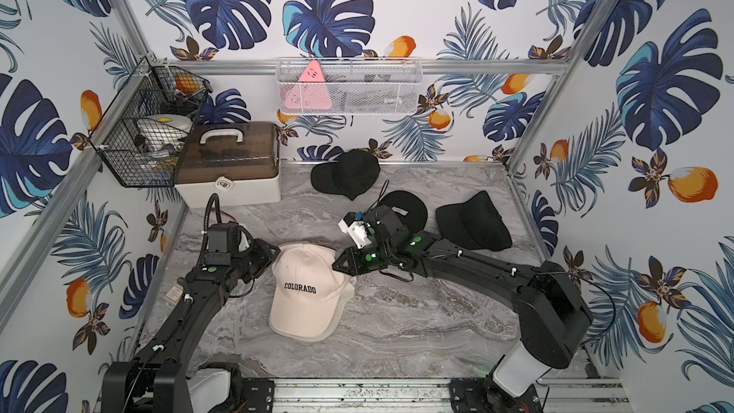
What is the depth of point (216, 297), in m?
0.579
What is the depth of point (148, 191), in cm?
97.7
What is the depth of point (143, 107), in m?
0.941
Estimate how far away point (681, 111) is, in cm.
64.3
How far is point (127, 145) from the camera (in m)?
0.808
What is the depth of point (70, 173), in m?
0.668
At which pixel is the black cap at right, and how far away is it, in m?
(476, 222), 1.030 m
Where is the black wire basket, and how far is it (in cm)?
(144, 141), 85.3 cm
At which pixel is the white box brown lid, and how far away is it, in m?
(221, 162), 1.126 m
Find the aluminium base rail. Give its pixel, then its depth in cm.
(566, 400), 77.4 cm
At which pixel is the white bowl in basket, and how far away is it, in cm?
(169, 133), 81.8 cm
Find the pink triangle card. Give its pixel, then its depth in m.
(310, 92), 0.905 m
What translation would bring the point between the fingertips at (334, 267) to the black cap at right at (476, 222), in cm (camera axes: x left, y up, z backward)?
-44.0, 9.8, -20.1
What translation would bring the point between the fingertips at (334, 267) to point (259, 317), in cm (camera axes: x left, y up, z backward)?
20.3, -14.6, -5.4
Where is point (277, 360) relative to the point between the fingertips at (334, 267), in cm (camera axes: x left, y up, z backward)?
14.2, -22.8, 1.1
